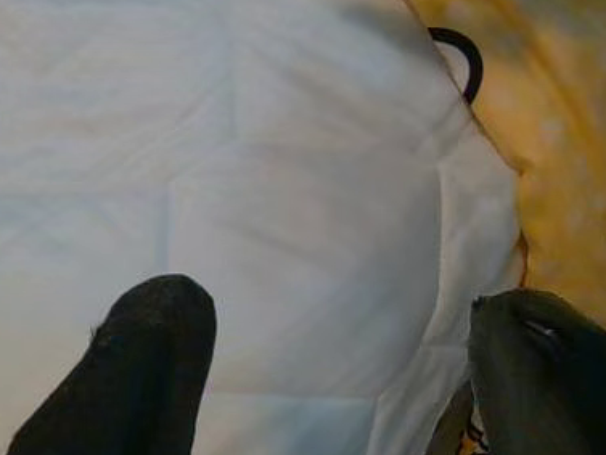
Depth to pixel 511,73, please.
Answer: 0.295 m.
What is the depth value of pixel 470,103?
Answer: 0.293 m.
what depth is pixel 381,34 at
Answer: 0.300 m.
